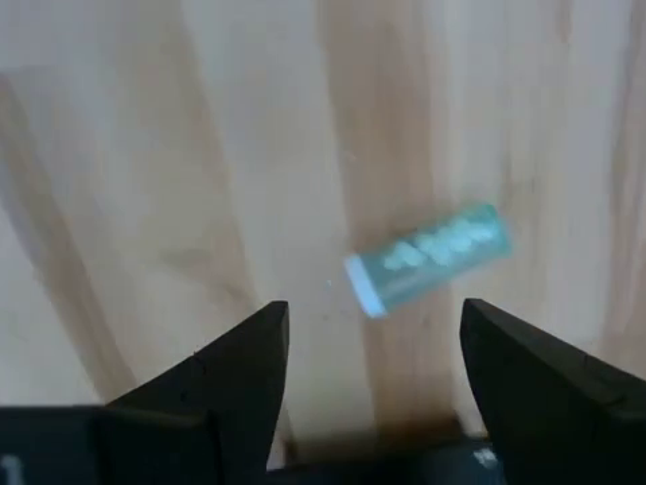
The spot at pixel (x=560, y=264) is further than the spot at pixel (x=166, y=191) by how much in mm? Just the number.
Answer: 26
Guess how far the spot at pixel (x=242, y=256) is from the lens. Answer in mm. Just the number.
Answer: 187
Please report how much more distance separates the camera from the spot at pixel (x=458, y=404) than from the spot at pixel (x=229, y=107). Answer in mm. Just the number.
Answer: 76
